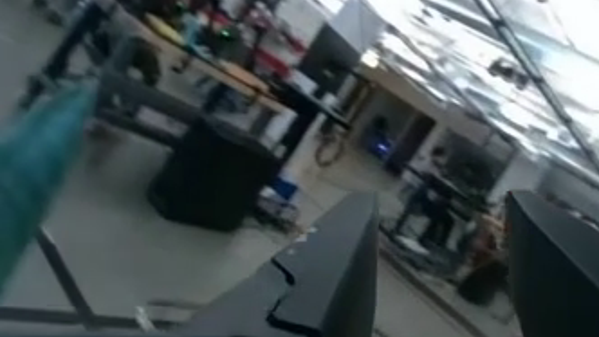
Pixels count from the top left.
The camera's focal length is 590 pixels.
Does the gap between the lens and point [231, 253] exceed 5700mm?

no

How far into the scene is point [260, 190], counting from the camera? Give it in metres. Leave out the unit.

3.97

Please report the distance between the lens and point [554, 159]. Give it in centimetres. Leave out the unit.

500

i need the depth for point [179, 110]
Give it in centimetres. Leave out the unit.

382

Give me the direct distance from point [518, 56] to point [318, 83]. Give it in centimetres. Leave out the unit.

165

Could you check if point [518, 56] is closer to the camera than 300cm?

no

